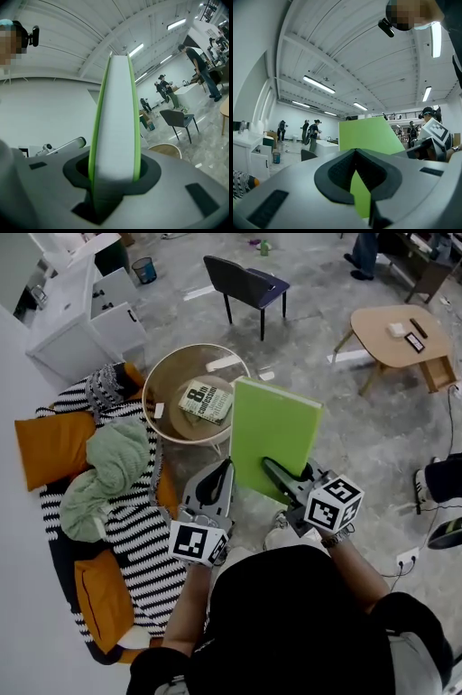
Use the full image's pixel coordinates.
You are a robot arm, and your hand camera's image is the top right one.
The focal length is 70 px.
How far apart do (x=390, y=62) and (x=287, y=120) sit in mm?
5929

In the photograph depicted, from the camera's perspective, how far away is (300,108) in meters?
4.516

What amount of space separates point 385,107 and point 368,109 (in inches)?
42.02

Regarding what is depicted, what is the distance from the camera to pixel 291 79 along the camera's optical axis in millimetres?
2371

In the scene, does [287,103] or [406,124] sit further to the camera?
[287,103]

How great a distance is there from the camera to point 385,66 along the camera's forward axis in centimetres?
153.8

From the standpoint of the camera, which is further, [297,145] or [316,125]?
[297,145]

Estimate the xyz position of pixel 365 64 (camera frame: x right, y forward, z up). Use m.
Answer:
(0.446, 1.618, 1.333)

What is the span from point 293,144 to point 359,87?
4.745 meters

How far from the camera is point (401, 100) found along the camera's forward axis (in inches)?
120.27

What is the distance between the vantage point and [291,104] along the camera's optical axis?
4.170 m

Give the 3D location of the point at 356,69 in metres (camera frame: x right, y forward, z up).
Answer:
(0.241, 1.835, 1.292)

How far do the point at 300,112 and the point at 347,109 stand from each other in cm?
335.0

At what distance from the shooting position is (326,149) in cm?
255.1

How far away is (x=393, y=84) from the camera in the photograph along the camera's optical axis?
83.86 inches

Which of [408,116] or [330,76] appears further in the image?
[408,116]

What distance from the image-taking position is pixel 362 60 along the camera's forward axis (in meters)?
1.531
